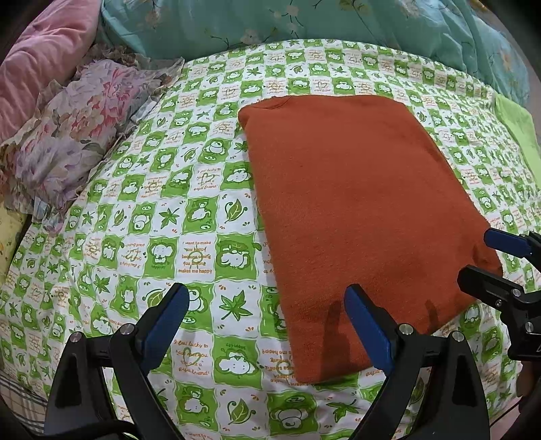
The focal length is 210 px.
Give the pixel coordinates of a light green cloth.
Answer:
[517,132]

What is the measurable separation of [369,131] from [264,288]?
7.90 inches

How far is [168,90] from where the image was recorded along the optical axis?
323mm

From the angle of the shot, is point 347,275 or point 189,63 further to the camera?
point 189,63

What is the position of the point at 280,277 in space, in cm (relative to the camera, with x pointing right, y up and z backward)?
(1.0, -3.5, -14.7)

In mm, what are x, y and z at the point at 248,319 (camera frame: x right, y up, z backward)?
(-15, -74, -158)

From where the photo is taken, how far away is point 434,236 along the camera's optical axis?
0.140m

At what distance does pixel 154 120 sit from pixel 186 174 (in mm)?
182

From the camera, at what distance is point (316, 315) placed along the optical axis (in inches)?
5.06

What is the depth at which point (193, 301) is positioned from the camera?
16.8 cm

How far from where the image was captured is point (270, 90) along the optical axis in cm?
29.1

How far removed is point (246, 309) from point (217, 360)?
0.050 m

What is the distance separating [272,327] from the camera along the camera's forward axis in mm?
154

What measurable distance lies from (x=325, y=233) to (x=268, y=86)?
11.01 inches

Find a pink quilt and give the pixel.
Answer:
[37, 61]

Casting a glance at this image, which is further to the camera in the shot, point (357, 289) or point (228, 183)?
point (228, 183)

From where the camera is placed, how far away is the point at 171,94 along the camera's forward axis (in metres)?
0.318

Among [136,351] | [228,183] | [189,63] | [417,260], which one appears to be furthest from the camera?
[189,63]

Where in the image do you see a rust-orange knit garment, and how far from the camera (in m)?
(351, 210), 0.158 m

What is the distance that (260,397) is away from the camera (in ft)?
0.405

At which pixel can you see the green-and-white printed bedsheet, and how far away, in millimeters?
[162,210], 220 millimeters

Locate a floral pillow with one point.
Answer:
(78, 135)

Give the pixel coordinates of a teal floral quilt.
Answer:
(304, 20)
